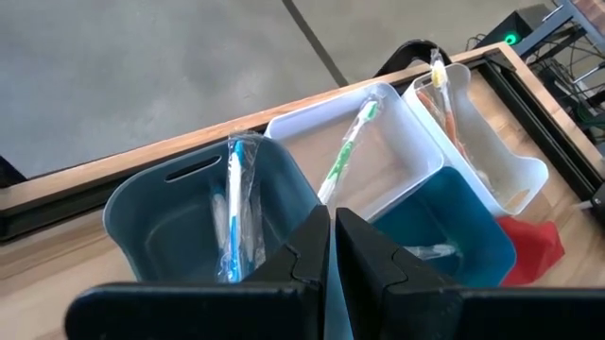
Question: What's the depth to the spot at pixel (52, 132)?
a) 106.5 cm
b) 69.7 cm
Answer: a

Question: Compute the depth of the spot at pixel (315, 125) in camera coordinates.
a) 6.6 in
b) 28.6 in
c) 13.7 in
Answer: c

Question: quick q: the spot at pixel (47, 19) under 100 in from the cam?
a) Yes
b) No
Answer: a

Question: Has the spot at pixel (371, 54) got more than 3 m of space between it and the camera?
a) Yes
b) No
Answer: b

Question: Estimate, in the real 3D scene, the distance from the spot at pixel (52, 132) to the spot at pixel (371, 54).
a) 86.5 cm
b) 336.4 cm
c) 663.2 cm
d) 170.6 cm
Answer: d

